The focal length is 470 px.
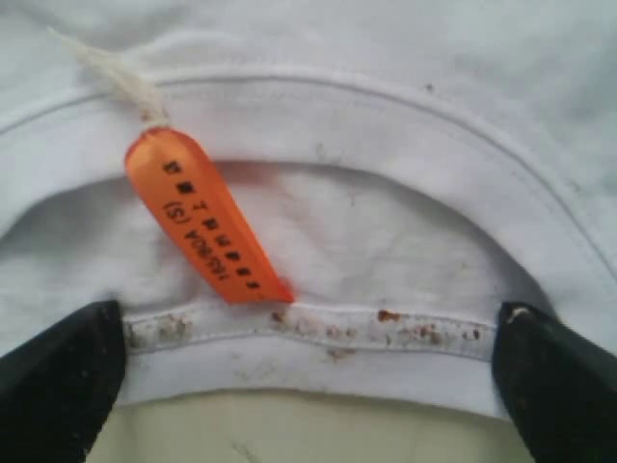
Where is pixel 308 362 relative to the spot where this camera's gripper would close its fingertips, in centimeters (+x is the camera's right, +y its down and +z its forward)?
(-0.1, 1.0, 1.0)

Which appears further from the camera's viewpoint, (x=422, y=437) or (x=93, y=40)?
(x=422, y=437)

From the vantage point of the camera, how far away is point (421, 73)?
0.103 metres

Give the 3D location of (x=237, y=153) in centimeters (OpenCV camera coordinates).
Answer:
(-1.5, -1.2, 9.9)

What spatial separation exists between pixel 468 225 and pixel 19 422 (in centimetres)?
9.9

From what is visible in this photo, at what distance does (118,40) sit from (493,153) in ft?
0.274

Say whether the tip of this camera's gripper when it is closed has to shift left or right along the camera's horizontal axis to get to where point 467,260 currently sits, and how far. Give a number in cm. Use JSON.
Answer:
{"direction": "right", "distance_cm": 3.9}

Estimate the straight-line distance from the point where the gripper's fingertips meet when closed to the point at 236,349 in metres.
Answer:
0.023

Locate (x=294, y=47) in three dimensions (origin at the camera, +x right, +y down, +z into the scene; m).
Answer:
(-0.002, -0.032, 0.095)

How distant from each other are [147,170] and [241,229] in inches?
0.94

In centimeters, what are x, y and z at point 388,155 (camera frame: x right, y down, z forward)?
(1.8, -1.2, 10.6)

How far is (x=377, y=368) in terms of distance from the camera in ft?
0.426

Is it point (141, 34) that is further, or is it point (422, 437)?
point (422, 437)

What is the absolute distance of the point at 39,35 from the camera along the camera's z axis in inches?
3.95

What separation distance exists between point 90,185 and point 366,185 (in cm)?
6.3

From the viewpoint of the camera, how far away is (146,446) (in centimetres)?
14.2

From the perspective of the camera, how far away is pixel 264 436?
0.462 feet

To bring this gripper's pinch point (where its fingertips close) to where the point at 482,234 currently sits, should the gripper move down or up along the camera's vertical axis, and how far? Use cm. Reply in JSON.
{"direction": "up", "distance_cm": 2.6}

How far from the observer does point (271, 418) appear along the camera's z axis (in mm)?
139

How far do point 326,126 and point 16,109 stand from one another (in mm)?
67

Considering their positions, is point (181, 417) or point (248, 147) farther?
point (181, 417)

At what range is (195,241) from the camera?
4.17 inches

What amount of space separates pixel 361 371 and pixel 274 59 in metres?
0.085

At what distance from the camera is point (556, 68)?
4.10 inches

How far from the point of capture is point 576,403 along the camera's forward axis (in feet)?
0.288
